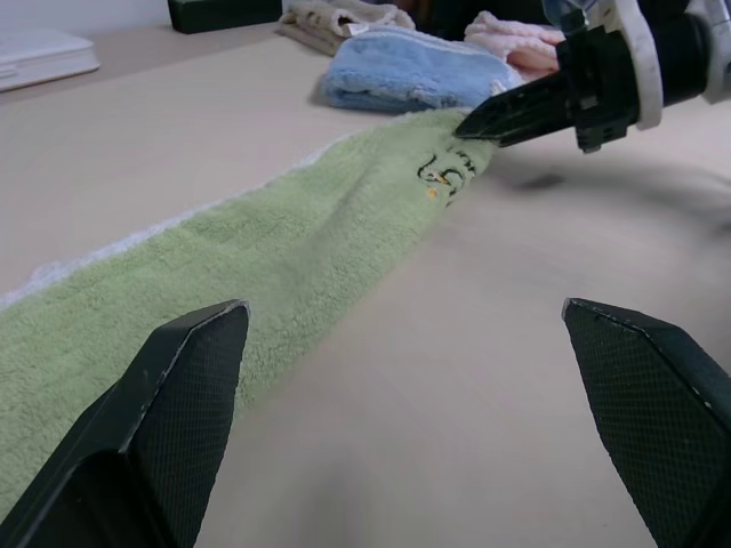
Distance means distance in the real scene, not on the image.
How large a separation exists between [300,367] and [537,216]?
0.174m

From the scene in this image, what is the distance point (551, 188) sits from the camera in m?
0.296

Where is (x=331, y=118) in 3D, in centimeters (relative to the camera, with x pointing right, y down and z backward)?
(-2.9, -13.5, -38.6)

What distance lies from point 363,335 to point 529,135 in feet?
0.577

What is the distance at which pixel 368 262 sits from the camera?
8.59 inches

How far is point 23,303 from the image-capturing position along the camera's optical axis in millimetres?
189

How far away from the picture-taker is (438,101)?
0.379 meters

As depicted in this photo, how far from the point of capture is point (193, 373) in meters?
0.072

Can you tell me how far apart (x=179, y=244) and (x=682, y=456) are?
21.6 centimetres

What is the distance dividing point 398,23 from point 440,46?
167mm

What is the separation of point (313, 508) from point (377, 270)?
0.113m

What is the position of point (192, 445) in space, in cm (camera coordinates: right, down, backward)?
(-2.7, 2.7, -7.0)

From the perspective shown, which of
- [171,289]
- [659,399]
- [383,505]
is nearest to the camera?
[659,399]

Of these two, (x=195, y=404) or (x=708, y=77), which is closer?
(x=195, y=404)

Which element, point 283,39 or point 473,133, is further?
point 283,39

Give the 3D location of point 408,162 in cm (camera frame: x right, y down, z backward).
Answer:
(2.6, -6.8, -27.2)

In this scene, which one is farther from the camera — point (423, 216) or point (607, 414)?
point (423, 216)

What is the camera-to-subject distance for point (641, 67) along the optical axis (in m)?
0.228

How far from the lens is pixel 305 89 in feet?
1.451

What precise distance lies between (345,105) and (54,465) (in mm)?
396

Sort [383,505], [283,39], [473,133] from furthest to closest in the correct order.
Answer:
[283,39]
[473,133]
[383,505]

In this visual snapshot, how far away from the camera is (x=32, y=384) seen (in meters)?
0.158

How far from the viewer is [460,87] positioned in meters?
0.384
